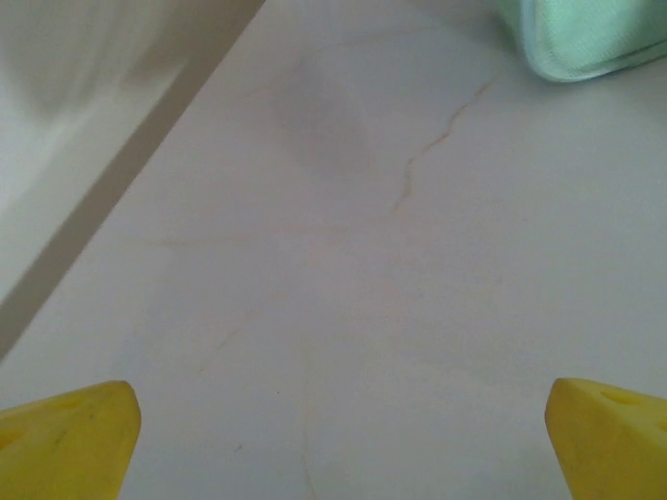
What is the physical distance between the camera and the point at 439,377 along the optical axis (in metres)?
0.148

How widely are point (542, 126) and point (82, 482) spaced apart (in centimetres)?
21.3

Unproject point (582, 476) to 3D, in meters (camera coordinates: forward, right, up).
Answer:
(0.082, 0.050, -0.046)

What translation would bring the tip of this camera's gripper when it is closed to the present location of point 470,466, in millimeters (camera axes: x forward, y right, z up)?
(37, 42, -35)

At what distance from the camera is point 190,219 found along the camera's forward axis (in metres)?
0.236

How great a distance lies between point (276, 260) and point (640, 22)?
0.183 meters

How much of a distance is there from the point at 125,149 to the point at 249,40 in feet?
0.433

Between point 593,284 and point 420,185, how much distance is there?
0.084 meters

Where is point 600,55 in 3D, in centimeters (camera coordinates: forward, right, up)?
(17.5, 11.5, 8.4)

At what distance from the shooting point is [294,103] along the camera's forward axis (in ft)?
0.865

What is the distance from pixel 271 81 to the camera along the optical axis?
0.286 metres

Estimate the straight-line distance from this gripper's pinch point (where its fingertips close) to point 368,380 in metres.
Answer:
0.064

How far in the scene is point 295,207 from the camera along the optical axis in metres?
0.214

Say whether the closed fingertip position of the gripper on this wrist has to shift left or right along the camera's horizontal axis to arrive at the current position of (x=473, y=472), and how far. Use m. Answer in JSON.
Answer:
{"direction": "right", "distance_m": 0.043}

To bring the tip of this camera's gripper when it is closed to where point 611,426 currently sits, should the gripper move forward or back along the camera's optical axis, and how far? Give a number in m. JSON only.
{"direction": "back", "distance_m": 0.021}

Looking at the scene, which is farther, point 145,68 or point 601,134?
point 145,68

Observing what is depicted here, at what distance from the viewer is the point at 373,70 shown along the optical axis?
257 millimetres

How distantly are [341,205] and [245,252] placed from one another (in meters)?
0.054

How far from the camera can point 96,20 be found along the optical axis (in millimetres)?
282

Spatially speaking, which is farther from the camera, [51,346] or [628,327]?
[51,346]

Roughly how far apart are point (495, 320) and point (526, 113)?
11.1 cm

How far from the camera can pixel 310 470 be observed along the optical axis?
5.70 inches

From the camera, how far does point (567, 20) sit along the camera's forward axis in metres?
0.158

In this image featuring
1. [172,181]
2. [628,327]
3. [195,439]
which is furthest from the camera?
[172,181]

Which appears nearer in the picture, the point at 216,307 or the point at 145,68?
the point at 216,307

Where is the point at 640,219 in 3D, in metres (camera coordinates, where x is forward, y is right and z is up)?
(0.155, 0.117, 0.012)

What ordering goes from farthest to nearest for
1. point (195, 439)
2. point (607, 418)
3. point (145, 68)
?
point (145, 68) → point (195, 439) → point (607, 418)
